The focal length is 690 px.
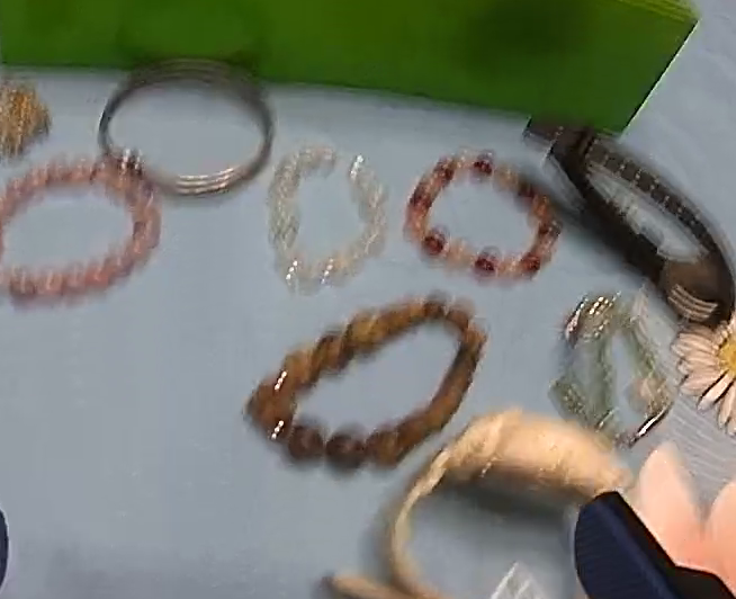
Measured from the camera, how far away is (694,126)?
1.125ft

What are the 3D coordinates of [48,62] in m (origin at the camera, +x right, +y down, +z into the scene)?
(-0.118, -0.090, 0.229)

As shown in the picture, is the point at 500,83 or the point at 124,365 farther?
the point at 500,83

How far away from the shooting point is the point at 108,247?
0.662 feet

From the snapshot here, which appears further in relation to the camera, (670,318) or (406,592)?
(670,318)

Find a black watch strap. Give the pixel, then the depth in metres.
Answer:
(638,217), 0.283 metres

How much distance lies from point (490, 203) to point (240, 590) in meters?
0.166

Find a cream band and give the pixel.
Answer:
(497, 521)

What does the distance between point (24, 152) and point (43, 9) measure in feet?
0.172

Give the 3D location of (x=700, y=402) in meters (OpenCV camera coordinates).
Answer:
(0.127, 0.038, 0.238)

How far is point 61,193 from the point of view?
0.207 meters

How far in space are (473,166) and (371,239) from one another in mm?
62

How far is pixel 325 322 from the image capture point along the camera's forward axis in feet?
0.689

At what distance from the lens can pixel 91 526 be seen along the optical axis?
0.157m

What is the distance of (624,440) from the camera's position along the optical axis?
0.717 ft

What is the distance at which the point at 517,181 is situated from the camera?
0.879 ft

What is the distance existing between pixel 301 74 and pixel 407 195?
0.063 m

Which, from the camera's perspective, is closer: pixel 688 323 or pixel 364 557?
pixel 364 557

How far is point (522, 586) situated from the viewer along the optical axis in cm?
18.2
